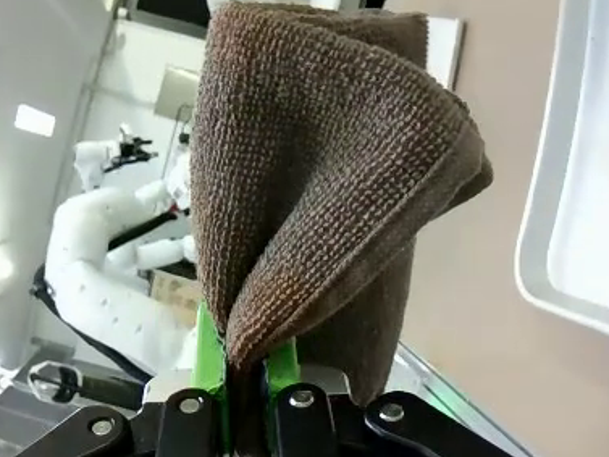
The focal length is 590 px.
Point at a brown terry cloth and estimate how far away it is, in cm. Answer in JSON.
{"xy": [331, 147], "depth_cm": 12.0}
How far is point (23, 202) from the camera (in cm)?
487.6
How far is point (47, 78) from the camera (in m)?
4.698
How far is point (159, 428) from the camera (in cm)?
9.6
